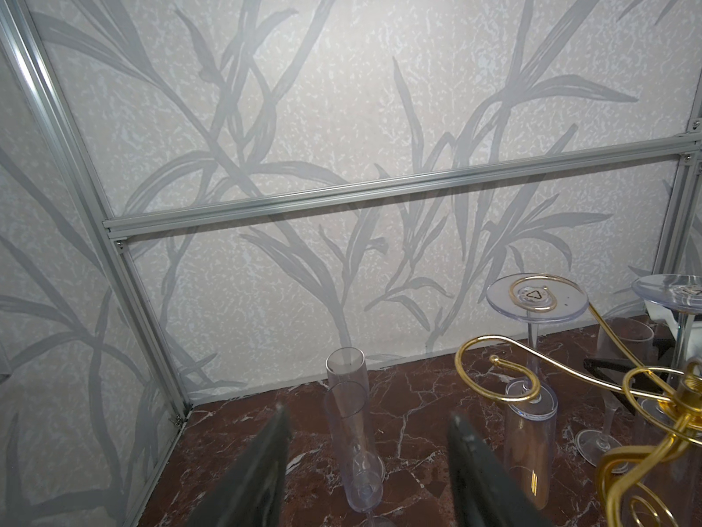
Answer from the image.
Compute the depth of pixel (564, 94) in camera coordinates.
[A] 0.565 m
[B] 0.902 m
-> A
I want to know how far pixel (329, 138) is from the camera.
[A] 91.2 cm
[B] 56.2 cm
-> B
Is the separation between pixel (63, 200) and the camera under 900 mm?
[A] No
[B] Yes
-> B
